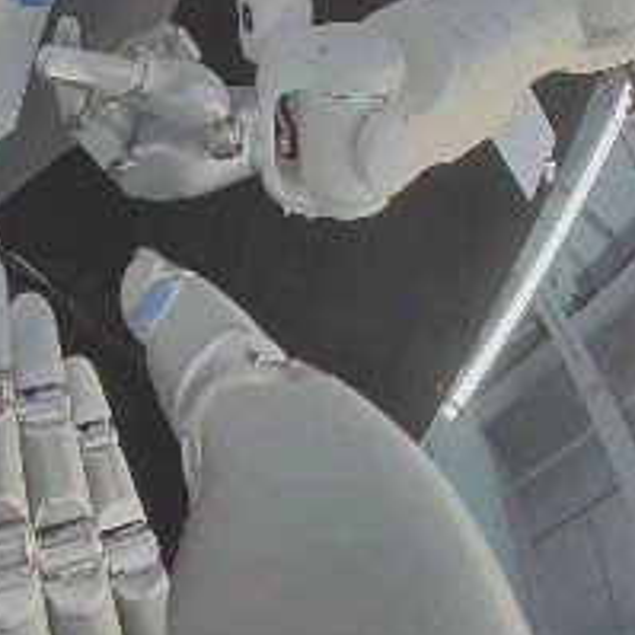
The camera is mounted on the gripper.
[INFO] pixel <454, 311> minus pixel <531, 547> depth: -1496 mm
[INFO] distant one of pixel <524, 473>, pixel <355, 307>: Pixel <524, 473>
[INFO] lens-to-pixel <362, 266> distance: 1116 mm
